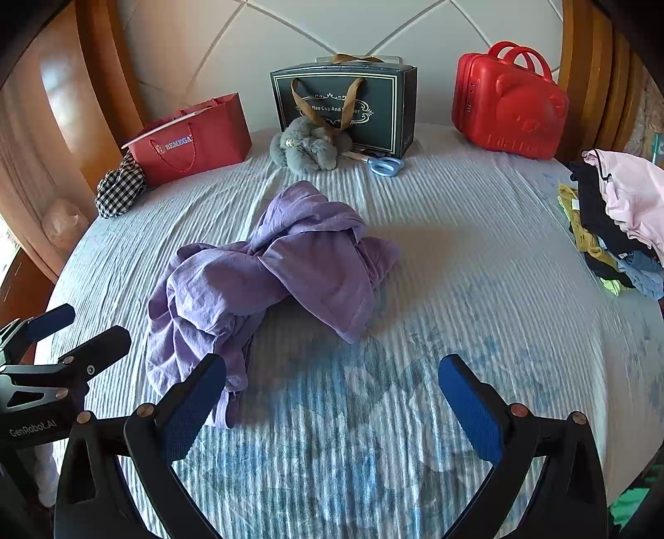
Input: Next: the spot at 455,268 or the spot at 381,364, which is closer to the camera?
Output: spot at 381,364
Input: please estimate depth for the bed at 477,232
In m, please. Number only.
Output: 0.322
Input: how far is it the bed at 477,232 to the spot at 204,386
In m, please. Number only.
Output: 0.370
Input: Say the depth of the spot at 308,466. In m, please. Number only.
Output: 0.183
